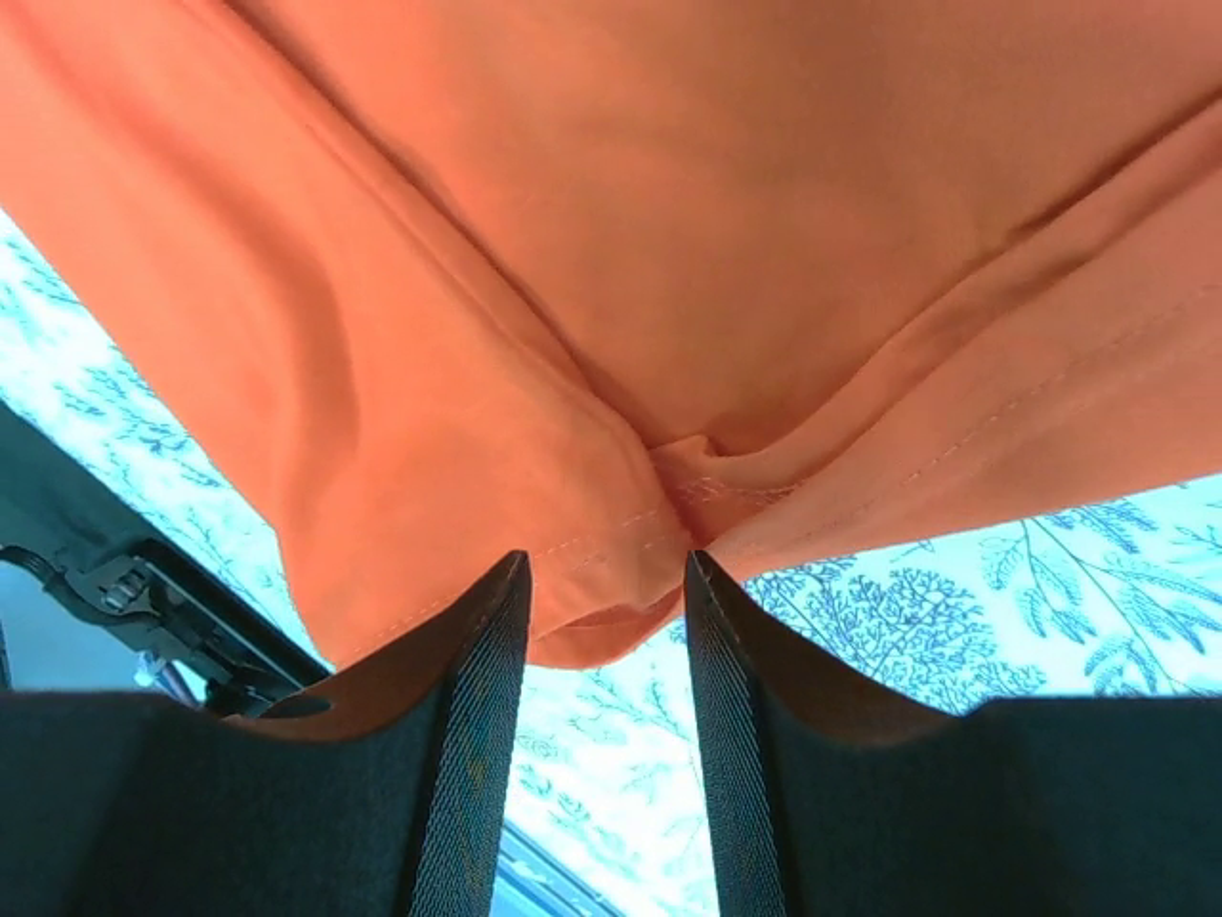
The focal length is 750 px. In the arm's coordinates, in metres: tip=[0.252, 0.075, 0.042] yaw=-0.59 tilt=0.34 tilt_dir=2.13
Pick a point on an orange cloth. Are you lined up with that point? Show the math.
Orange cloth: pixel (600, 285)
Spot straight below the gripper: (619, 528)
Offset right in the picture ≈ -0.008 m
Offset up in the picture ≈ 0.048 m
Picture right, in the arm's axes = (cos(yaw), sin(yaw)) = (cos(-0.59), sin(-0.59)) = (0.831, -0.556)
Picture up, in the arm's axes = (-sin(yaw), cos(yaw)) = (0.556, 0.831)
Move = offset right · picture right + offset up · picture up = -0.008 · (0.831, -0.556) + 0.048 · (0.556, 0.831) = (0.020, 0.044) m
New position = tip + move = (0.252, 0.075) + (0.020, 0.044) = (0.272, 0.119) m
Length of the move = √(0.020² + 0.044²) = 0.048 m
Lined up (within 0.02 m)? 0.048 ≥ 0.02, so no
